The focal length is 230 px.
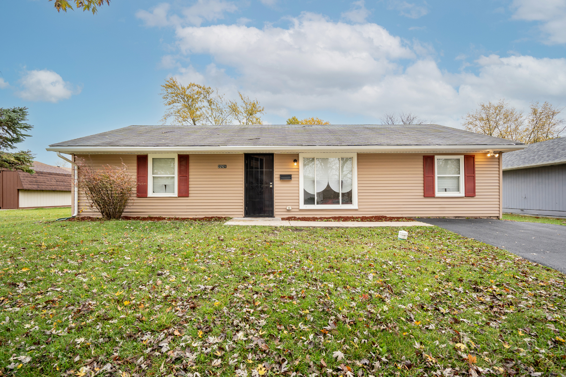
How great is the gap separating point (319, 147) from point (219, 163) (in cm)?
366

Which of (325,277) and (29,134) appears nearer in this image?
(325,277)

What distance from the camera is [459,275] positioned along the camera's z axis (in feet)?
11.0

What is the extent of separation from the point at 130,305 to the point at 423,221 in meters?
8.23

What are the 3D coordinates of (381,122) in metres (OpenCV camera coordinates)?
(10.62, -7.18, 25.11)

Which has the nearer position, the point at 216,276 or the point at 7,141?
the point at 216,276

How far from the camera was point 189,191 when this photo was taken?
28.1ft

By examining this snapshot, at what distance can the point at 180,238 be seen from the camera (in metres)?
5.08

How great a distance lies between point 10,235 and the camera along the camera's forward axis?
17.4 feet

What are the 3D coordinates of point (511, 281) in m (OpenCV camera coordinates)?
(3.10, 1.27, 3.15)

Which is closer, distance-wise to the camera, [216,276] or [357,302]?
[357,302]

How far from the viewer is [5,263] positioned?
3.59 meters

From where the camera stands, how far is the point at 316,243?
193 inches

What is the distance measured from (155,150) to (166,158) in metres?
0.68

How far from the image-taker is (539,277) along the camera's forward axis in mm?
3258

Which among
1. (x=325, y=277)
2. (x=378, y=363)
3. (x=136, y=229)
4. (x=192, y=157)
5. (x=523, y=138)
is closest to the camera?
(x=378, y=363)

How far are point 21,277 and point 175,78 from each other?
19.8m

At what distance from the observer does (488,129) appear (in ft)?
69.2

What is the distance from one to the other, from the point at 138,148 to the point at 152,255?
5.25 meters

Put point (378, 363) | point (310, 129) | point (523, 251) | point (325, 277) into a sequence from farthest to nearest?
point (310, 129) → point (523, 251) → point (325, 277) → point (378, 363)

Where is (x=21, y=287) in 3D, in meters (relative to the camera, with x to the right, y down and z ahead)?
(-3.29, 1.25, 2.92)

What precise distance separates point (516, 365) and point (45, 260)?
6.01 m

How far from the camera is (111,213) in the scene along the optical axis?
780 cm
